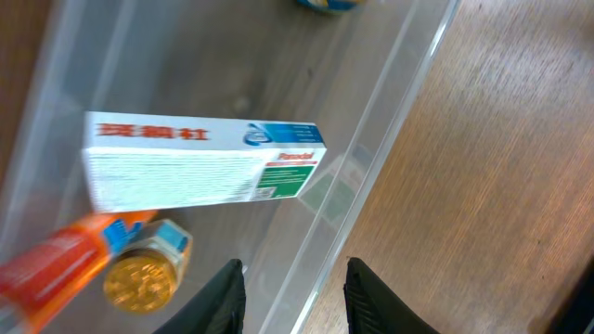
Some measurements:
<question>Compute the up-down displacement of the gold lid located at (139,284) from the gripper's pointing axis in the tool frame. No need to be exact. Tell me briefly.</question>
<answer>Should be 6 cm down.</answer>
<question>how far forward along the approach axis is the gold lid located at (139,284) relative to the finger tips
No need to be exact. Tell me briefly.</question>
<answer>About 5 cm.</answer>
<question>need the TCP aimed at the container located at (256,59), camera frame up or down? Tell me briefly.</question>
<answer>Shift up.</answer>
<question>How far must the end effector travel sideways and vertically to aim directly at the orange tube located at (46,275)? No need to be exact. Tell me briefly.</question>
<answer>That's 10 cm to the left and 1 cm down.</answer>
<question>How deep is the container located at (256,59) relative to the fingertips, in the gripper's pointing direction? No need to be exact. Tell me briefly.</question>
<answer>I'd say 15 cm.</answer>
<question>Left or right: where is the container located at (256,59) relative to the jaws? Tell me briefly.</question>
<answer>Hmm, left.</answer>
